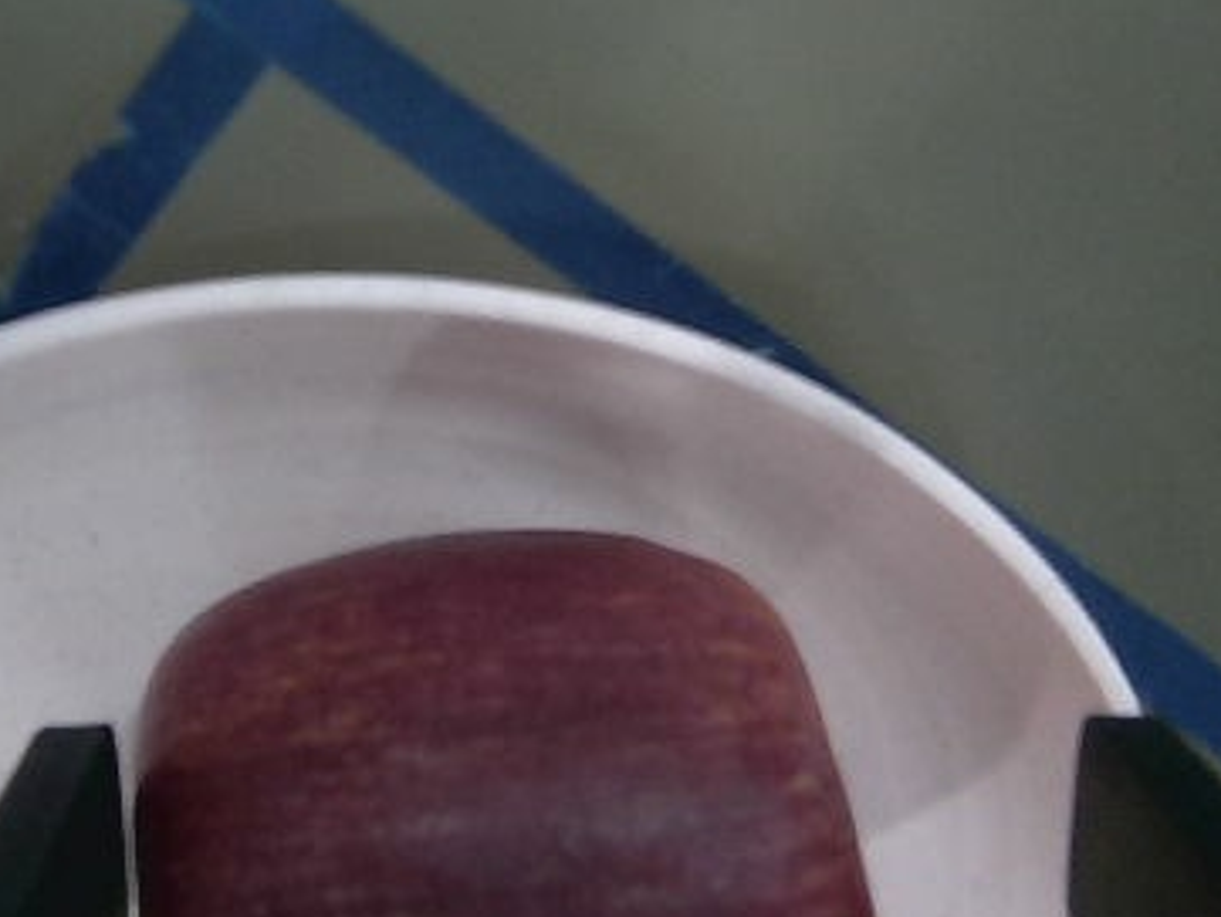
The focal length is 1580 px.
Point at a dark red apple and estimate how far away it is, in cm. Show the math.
Position in the image: (505, 905)
Opposite edges: (140, 869), (860, 869)
Apparent span = 860 - 140 = 720 px
Real span ≈ 6.5 cm
Depth = focal length · real span / apparent span = 1580 · 6.5 / 720 = 14.3 cm
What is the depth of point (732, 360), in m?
0.159
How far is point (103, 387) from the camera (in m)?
0.168
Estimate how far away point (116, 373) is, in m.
0.165
